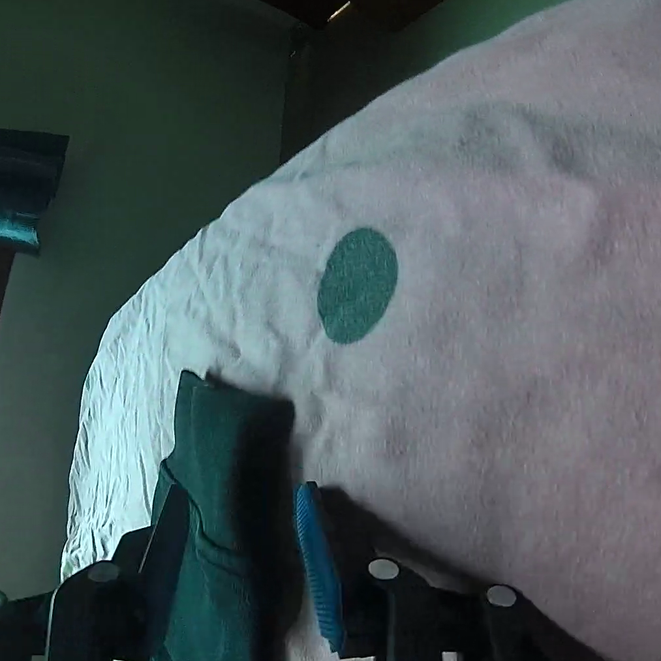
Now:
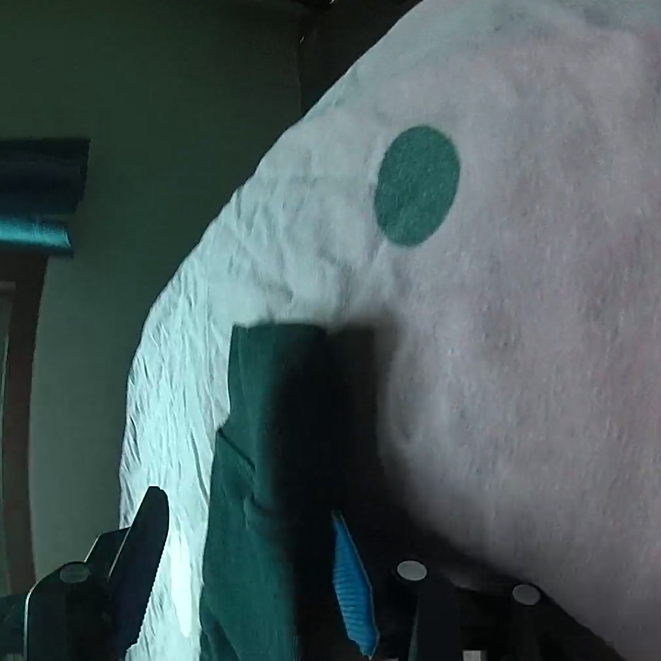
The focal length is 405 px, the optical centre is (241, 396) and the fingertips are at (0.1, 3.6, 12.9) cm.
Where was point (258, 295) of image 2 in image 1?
[209, 345]
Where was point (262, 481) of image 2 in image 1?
[210, 517]
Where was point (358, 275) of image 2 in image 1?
[296, 356]
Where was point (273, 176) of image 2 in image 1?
[236, 228]
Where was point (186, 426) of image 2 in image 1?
[136, 445]
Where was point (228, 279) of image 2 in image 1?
[185, 319]
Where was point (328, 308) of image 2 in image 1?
[268, 378]
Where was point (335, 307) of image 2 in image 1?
[273, 379]
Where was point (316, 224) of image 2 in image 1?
[267, 293]
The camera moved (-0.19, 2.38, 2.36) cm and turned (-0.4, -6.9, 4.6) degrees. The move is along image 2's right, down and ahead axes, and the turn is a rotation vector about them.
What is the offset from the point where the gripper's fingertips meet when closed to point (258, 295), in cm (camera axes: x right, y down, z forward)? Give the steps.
In image 1: (209, 345)
Lens distortion: small
Without the rotation = (209, 345) rotated by (0.4, 6.9, -4.6) degrees = (254, 343)
Shift in y = 343 - 295 = 48 px
Pixels from centre = 343 - 396 = -53 px
Depth = (focal length * move down - pixels from centre * move ahead) / shift = (405 * 2.38 - (-53) * 2.36) / 48 = (963.9 - (-125.08)) / 48 = 1088.98 / 48 = 22.7 cm
Right of the camera = (x - centre x) * depth / focal length = (258 - 241) * 22.7 / 405 = 1.0 cm
Down from the camera = (y - centre y) * depth / focal length = (295 - 396) * 22.7 / 405 = -5.7 cm
From the fingertips = (right, down, depth) - fingertips = (1.0, -5.7, 22.7) - (0.1, 3.6, 12.9) = (0.9, -9.3, 9.8) cm
Is that point where the fingertips would close? no
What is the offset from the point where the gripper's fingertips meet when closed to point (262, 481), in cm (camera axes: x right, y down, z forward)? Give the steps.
In image 1: (210, 517)
Lens distortion: too large to triangulate
Depth ~ 13.5 cm
Right of the camera = (x - centre x) * depth / focal length = (262 - 241) * 13.5 / 405 = 0.7 cm
Down from the camera = (y - centre y) * depth / focal length = (481 - 396) * 13.5 / 405 = 2.8 cm
From the fingertips = (right, down, depth) - fingertips = (0.7, 2.8, 13.5) - (0.1, 3.6, 12.9) = (0.6, -0.8, 0.6) cm
Is that point where the fingertips would close? maybe
